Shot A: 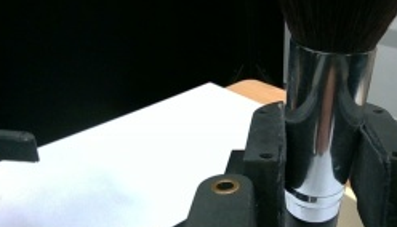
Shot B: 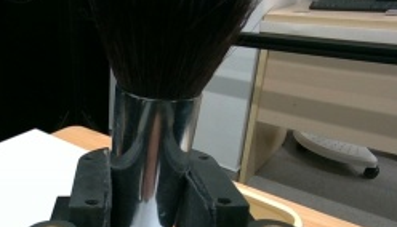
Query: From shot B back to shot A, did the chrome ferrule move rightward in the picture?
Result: yes
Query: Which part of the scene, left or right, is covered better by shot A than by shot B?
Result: left
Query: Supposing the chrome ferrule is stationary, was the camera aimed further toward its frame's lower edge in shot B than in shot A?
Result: no
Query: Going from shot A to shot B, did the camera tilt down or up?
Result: up
